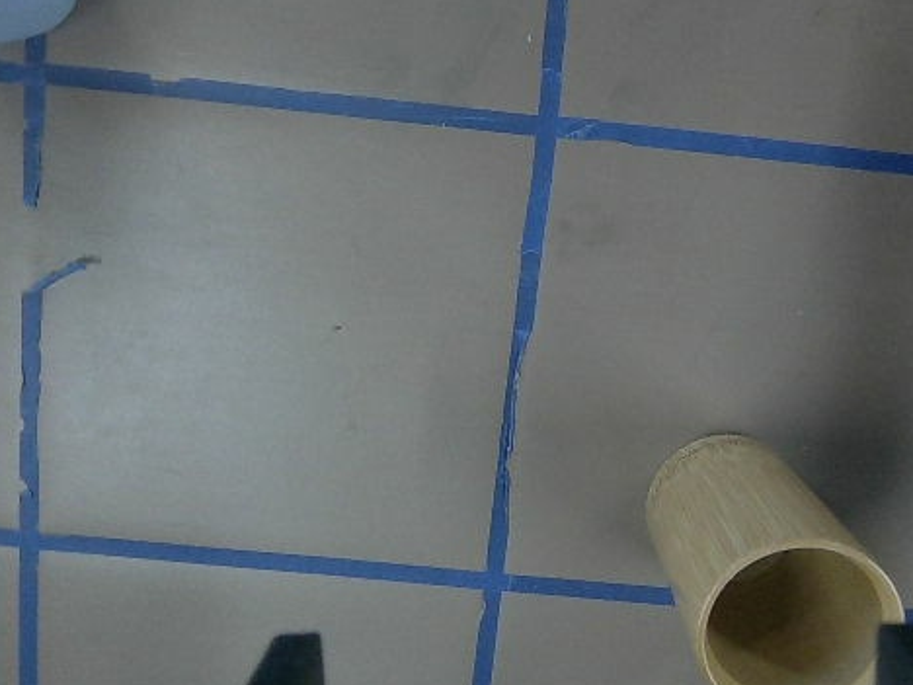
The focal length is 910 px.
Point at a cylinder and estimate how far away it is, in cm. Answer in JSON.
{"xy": [785, 602], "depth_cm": 43.4}
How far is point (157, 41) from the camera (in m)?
0.429
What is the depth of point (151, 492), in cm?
47.1
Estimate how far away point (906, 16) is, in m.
0.434
